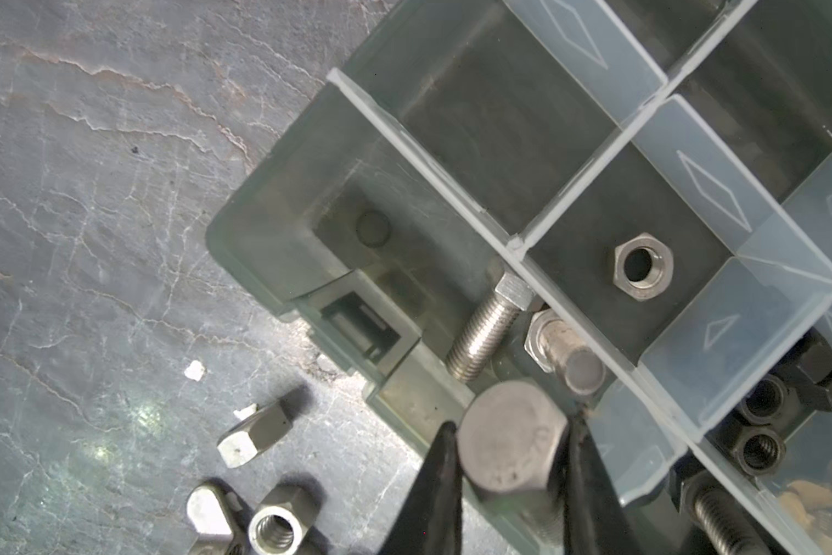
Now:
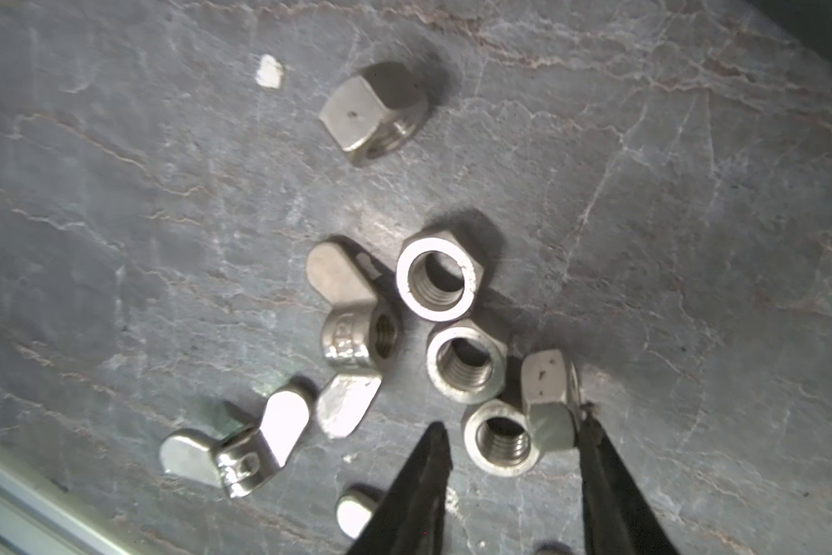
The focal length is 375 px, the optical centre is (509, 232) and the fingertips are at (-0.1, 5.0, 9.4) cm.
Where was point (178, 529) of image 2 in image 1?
out of view
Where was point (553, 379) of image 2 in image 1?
out of view
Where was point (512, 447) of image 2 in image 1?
out of view
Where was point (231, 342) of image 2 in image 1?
[108, 541]
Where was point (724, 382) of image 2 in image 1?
out of view
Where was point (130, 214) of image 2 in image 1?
[54, 435]
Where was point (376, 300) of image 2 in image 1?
[233, 535]
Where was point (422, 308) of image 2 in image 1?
[262, 550]
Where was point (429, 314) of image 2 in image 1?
out of view
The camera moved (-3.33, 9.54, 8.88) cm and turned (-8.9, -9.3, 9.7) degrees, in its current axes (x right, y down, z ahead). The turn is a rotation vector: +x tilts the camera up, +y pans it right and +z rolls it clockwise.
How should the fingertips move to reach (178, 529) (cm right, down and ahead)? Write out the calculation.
In image 1: out of view, so can't triangulate
Depth by eye: about 16.1 cm
Right of the camera: about -14.4 cm
Down from the camera: about 12.0 cm
From the fingertips = (right, down, depth) - fingertips = (-14.4, 12.0, 16.1) - (-0.1, 5.0, 9.4) = (-14.3, 7.0, 6.7) cm
Between the fingers? no
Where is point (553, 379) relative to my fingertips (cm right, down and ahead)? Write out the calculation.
In image 1: out of view, so can't triangulate
Depth by eye: about 9.7 cm
Right of the camera: about 1.1 cm
Down from the camera: about 3.6 cm
From the fingertips = (right, down, depth) - fingertips = (1.1, 3.6, 9.7) - (-0.1, 5.0, 9.4) = (1.2, -1.4, 0.3) cm
Between the fingers? maybe
